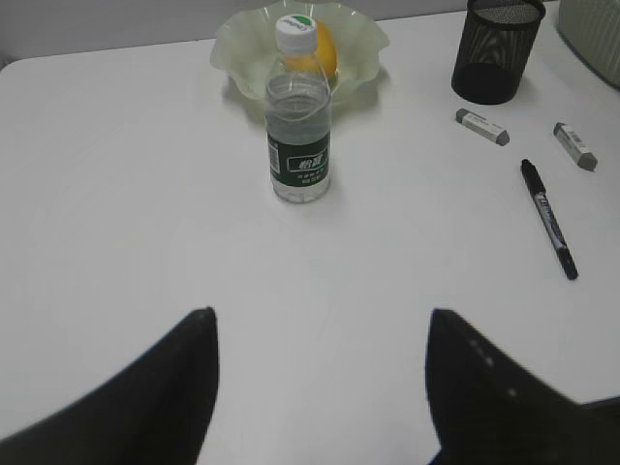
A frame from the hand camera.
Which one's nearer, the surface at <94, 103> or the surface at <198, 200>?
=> The surface at <198, 200>.
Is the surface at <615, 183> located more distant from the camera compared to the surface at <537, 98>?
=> No.
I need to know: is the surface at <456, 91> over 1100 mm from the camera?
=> No.
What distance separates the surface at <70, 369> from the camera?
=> 363 mm.
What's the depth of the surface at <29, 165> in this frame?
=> 513 mm.
